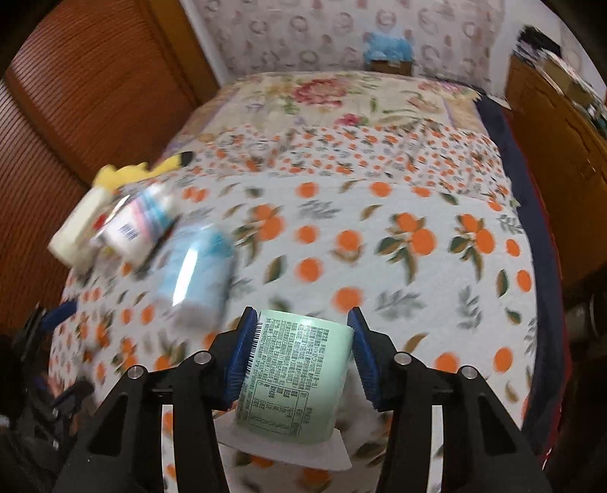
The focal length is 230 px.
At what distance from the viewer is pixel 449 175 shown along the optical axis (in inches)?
19.99

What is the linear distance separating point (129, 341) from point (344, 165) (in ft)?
2.00

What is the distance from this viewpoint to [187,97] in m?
0.93

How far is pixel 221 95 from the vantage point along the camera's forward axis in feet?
3.10

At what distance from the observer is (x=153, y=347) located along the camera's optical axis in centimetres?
19.0

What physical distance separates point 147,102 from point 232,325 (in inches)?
44.35

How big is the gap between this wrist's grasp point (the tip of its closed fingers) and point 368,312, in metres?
0.06

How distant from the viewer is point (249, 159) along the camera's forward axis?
25.48 inches

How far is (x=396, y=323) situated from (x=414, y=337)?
1.8cm

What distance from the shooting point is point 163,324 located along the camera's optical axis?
199 mm

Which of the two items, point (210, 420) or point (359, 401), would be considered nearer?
point (210, 420)

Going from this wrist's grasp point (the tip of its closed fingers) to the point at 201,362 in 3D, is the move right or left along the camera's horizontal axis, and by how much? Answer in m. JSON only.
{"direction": "left", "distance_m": 0.037}

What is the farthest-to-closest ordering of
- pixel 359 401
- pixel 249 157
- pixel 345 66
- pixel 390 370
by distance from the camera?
1. pixel 345 66
2. pixel 249 157
3. pixel 359 401
4. pixel 390 370

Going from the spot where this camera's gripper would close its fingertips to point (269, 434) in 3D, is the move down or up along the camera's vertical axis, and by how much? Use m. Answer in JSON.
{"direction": "down", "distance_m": 0.039}

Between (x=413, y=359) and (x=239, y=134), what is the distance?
33.63 inches

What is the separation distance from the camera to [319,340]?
0.314 ft

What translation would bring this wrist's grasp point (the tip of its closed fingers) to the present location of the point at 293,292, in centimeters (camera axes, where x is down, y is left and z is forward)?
(-0.6, 0.9, 5.8)

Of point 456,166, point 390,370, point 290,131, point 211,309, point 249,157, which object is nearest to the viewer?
point 390,370

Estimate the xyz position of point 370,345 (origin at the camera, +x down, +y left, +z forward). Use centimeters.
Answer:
(3.6, -2.7, 8.7)

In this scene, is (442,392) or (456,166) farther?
(456,166)

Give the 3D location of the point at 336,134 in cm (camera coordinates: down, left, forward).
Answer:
(-38.9, -10.8, 67.4)

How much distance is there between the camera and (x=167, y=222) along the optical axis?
0.775ft

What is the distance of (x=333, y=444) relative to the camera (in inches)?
3.10

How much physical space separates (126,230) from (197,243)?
4.43 inches

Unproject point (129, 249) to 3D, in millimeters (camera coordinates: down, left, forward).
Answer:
(-6, 183, 199)

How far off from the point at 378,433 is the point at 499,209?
23.7 cm

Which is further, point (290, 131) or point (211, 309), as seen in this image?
point (290, 131)
